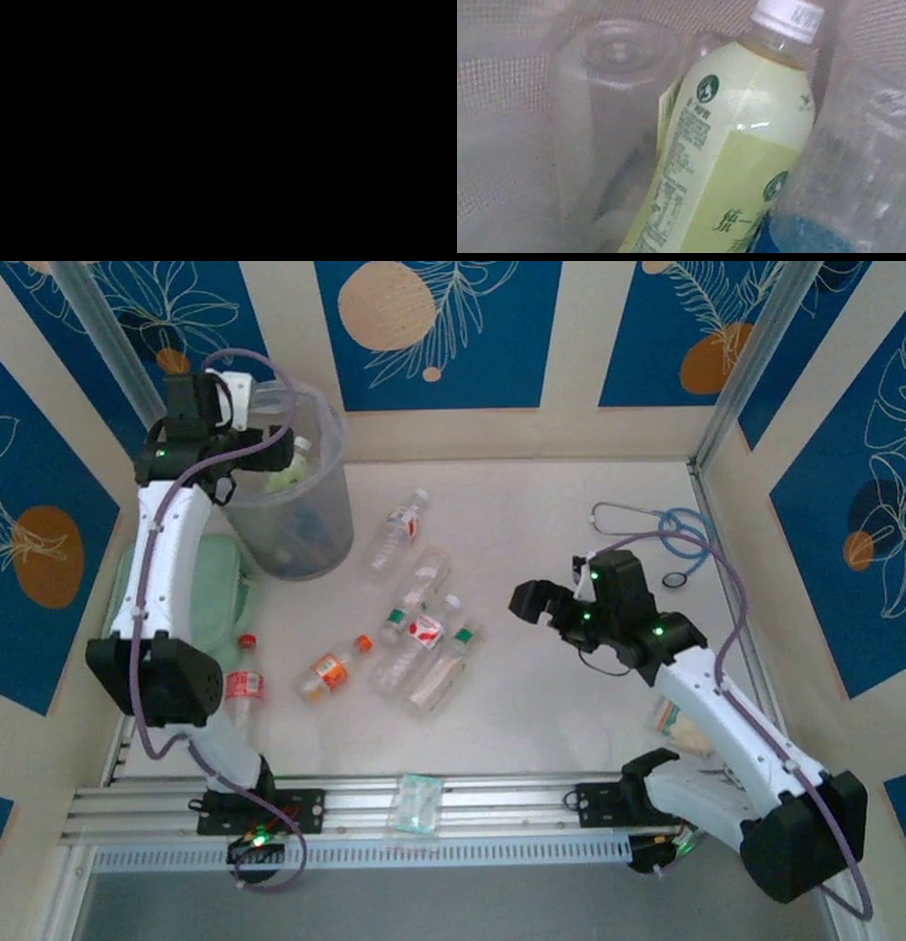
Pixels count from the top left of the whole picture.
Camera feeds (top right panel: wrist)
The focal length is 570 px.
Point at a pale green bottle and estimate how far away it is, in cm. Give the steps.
Pixel: (702, 191)
Edges: (654, 177), (759, 222)
Span in the image = sqrt((759 - 654)^2 + (222 - 177)^2) = 114 px
Actual span: about 5.3 cm
Distance from the camera = focal length * actual span / span in the image = 570 * 5.3 / 114 = 26.5 cm
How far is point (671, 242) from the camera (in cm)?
25.6
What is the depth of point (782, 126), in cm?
24.7
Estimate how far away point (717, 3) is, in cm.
32.6
